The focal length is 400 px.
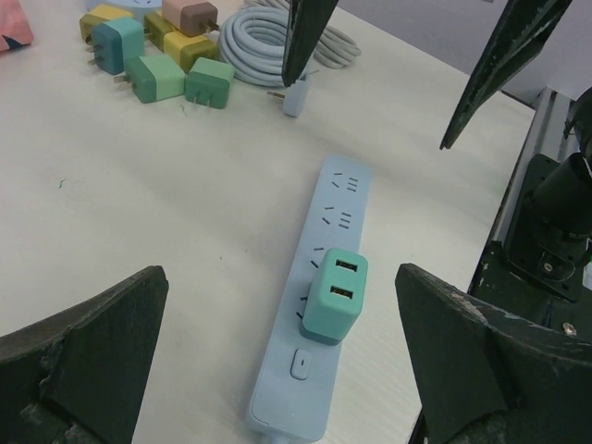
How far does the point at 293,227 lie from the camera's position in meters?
0.33

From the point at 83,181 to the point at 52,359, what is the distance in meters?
0.27

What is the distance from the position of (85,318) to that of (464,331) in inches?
3.51

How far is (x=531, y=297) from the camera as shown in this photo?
1.127 ft

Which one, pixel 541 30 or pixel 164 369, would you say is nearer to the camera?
pixel 541 30

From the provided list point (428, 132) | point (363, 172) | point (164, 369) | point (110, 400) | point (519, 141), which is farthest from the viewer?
point (519, 141)

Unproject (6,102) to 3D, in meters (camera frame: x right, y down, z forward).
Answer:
(-0.252, -0.104, 0.339)

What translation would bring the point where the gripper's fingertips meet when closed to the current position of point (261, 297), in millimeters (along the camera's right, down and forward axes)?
(-19, 34, 135)

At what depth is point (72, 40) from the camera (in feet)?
1.35

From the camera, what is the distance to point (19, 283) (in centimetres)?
24.8

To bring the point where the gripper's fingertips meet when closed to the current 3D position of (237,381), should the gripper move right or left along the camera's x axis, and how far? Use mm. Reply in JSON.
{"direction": "left", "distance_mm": 31}

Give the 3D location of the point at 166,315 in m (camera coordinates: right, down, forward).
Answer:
(-0.084, 0.061, 0.259)

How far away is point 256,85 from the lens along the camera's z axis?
1.442 ft

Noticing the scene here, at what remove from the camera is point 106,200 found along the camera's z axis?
303 mm

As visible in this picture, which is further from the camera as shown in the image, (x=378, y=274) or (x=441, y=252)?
(x=441, y=252)

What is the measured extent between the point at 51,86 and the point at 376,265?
33.7cm

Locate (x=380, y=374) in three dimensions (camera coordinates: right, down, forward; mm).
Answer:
(57, 103, 270)

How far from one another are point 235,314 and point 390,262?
0.14m

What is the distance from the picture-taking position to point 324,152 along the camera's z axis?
398mm

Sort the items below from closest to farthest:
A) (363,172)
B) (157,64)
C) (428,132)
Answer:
(363,172) → (157,64) → (428,132)

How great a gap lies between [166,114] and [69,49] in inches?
5.31

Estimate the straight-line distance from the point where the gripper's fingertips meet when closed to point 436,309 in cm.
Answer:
5.8

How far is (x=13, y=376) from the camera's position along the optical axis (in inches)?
2.53

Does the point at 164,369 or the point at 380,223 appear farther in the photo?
the point at 380,223

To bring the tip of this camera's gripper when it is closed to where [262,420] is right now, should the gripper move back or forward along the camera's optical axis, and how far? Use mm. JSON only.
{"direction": "forward", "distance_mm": 60}

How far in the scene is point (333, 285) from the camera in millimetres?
216

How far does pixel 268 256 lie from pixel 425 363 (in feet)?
0.65
